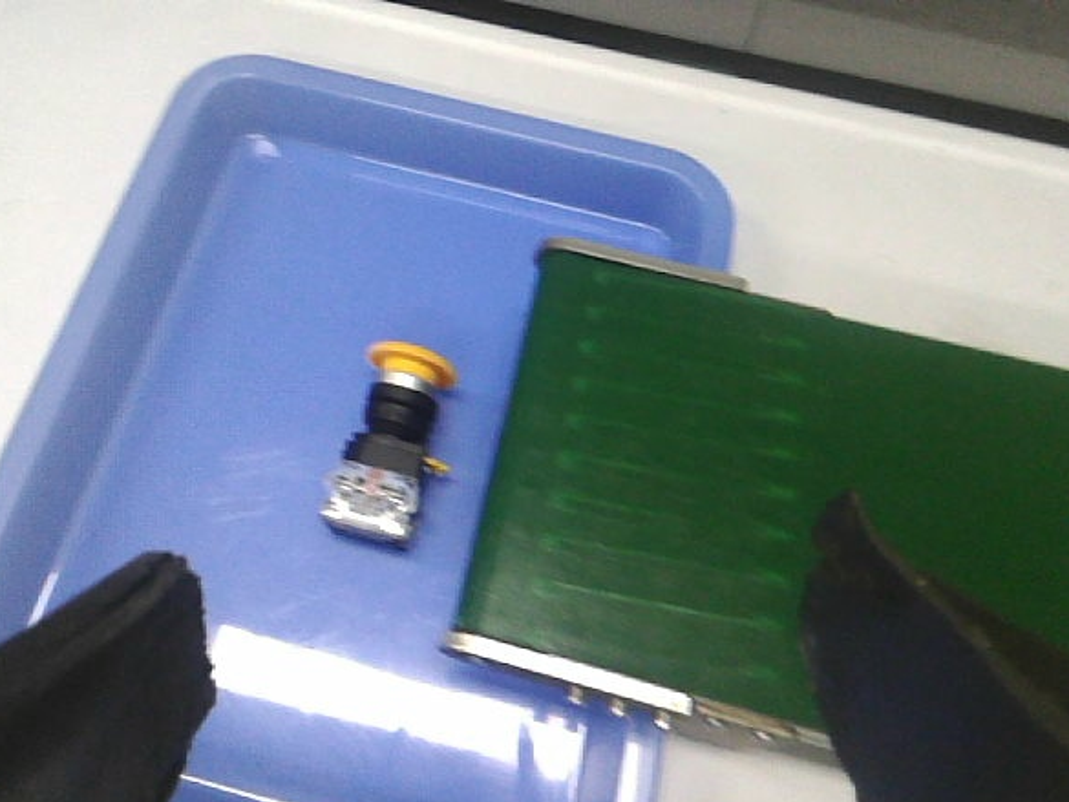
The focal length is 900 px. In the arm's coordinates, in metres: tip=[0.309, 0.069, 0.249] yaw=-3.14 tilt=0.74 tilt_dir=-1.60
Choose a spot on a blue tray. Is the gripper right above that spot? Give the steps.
Blue tray: pixel (315, 214)
Spot straight below the gripper: (461, 728)
Gap right in the image ≈ -0.076 m
Gap up in the image ≈ 0.218 m
Image right, in the arm's axes = (cos(yaw), sin(yaw)) = (cos(-3.14), sin(-3.14)) = (-1.000, -0.002)
Image up, in the arm's axes = (-sin(yaw), cos(yaw)) = (0.002, -1.000)
Move = gap right × image right + gap up × image up = -0.076 × (-1.000, -0.002) + 0.218 × (0.002, -1.000) = (0.076, -0.218) m
Target = tip + move = (0.309, 0.069) + (0.076, -0.218) = (0.385, -0.149) m
Length of the move = √(0.076² + (-0.218)²) = 0.231 m
Lined up (within 0.02 m)? 0.231 ≥ 0.02, so no
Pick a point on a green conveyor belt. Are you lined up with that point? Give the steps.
Green conveyor belt: pixel (693, 415)
Spot straight below the gripper: (461, 728)
Gap right in the image ≈ 0.074 m
Gap up in the image ≈ 0.101 m
Image right, in the arm's axes = (cos(yaw), sin(yaw)) = (cos(-3.14), sin(-3.14)) = (-1.000, -0.002)
Image up, in the arm's axes = (-sin(yaw), cos(yaw)) = (0.002, -1.000)
Move = gap right × image right + gap up × image up = 0.074 × (-1.000, -0.002) + 0.101 × (0.002, -1.000) = (-0.074, -0.101) m
Target = tip + move = (0.309, 0.069) + (-0.074, -0.101) = (0.235, -0.032) m
Length of the move = √((-0.074)² + (-0.101)²) = 0.125 m
Lined up (within 0.02 m)? 0.125 ≥ 0.02, so no
